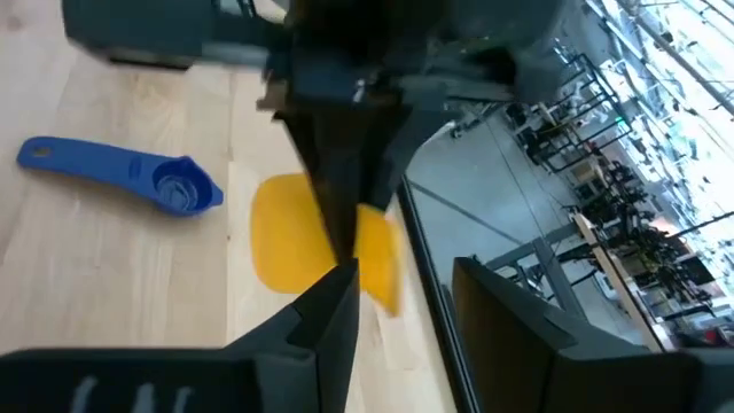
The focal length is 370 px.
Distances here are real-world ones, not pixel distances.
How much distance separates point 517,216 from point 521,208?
0.273 m

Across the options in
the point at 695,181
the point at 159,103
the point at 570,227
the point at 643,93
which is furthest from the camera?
the point at 643,93

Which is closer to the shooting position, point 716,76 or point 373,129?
point 373,129

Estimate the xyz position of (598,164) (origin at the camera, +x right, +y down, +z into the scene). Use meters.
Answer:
(2.725, -0.517, 4.374)

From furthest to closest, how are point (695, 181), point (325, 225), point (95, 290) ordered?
point (695, 181) > point (95, 290) > point (325, 225)

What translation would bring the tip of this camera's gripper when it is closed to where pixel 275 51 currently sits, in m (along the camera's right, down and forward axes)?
(-0.041, -0.070, 0.013)

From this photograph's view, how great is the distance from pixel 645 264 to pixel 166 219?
9.735 ft

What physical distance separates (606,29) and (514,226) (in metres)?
2.741

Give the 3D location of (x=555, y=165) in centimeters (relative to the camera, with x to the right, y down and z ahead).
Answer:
(237.2, -53.8, 468.5)

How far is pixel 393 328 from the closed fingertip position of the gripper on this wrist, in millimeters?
353

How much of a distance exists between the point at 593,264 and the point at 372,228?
296.3cm

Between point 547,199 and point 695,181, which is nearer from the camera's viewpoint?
point 695,181

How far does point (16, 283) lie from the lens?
21.3 cm

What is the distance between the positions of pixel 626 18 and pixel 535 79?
18.236 feet

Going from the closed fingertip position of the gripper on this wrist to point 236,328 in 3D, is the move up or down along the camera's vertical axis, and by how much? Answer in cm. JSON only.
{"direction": "down", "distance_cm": 7.8}

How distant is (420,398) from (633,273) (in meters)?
2.685

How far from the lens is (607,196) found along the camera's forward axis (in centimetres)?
420.2

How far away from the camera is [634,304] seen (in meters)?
1.962

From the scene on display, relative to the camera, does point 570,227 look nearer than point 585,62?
Yes

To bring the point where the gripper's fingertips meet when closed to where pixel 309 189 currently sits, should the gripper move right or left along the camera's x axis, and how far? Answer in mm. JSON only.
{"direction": "left", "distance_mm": 37}

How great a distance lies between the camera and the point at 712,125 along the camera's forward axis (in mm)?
3789

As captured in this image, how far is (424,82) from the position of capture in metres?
0.146

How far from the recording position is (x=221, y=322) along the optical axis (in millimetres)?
291

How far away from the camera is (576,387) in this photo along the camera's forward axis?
0.052 meters

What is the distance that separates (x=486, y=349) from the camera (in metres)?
0.082

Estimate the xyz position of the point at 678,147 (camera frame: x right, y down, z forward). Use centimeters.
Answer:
(332.8, -65.3, 394.5)

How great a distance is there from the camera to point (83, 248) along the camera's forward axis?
0.246 metres
